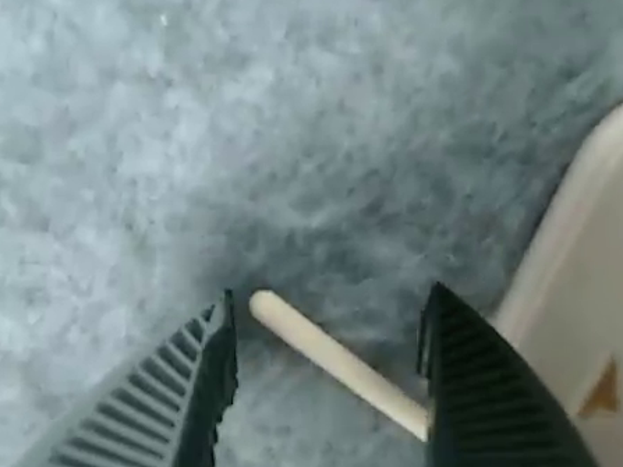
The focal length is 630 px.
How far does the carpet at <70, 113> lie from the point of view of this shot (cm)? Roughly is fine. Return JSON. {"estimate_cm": 10}
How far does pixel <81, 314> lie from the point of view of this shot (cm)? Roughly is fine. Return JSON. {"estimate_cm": 12}
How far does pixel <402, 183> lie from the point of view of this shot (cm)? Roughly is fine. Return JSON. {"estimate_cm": 11}
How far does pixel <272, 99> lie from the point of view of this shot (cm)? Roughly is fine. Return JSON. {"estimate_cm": 10}
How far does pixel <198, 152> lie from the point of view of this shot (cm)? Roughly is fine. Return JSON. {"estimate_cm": 11}
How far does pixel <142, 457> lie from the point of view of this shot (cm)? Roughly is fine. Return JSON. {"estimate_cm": 9}
